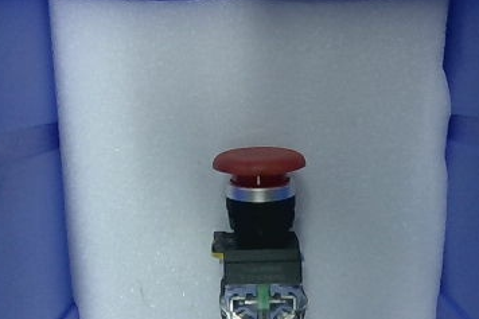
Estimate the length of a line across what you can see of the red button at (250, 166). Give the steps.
Real size ≈ 3.5 cm
Edges: (214, 166), (302, 166)
Size in the image = 302 - 214 = 88 px
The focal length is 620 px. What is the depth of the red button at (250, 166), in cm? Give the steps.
Depth = focal length × real size / size in the image = 620 × 3.5 / 88 = 24.7 cm
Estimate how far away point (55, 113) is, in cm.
27.0
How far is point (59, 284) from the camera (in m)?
0.27
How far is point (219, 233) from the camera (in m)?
0.28
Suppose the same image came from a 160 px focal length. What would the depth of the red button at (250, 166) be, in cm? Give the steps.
Depth = focal length × real size / size in the image = 160 × 3.5 / 88 = 6.4 cm
